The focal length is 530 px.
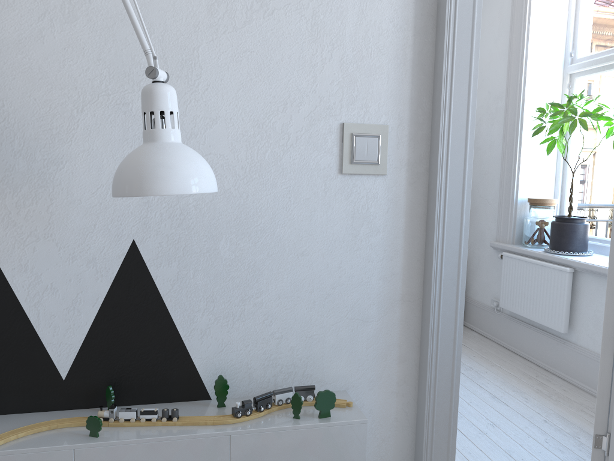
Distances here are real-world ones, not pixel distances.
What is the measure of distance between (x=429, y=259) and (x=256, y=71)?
2.16ft

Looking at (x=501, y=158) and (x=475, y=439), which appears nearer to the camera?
(x=475, y=439)

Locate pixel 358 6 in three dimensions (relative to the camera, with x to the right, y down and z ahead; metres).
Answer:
(0.13, -0.57, 1.33)

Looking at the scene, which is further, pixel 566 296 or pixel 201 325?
pixel 566 296

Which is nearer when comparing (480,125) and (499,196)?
(499,196)

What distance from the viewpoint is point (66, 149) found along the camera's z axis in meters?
1.21

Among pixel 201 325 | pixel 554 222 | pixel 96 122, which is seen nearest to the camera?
pixel 96 122

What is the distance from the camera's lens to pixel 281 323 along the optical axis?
1.38 meters

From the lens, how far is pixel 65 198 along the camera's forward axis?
122 cm

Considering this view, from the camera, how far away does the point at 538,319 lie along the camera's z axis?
3408 millimetres

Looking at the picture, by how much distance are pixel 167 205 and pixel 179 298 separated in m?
0.23

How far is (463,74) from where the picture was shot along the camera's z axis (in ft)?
4.47

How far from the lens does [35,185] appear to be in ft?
3.95

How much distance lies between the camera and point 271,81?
1300 mm

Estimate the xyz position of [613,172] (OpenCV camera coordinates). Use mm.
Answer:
(1943, -395, 3375)

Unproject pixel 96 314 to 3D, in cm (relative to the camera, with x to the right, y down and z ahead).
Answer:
(-50, 19, 127)

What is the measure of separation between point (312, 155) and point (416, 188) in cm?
30

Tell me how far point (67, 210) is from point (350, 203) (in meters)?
0.68

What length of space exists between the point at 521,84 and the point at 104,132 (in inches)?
128

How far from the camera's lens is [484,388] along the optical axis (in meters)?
3.08

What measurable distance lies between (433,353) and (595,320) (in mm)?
2078

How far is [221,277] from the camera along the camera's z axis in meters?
1.33

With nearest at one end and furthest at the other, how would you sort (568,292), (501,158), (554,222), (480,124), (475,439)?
(475,439), (568,292), (554,222), (501,158), (480,124)
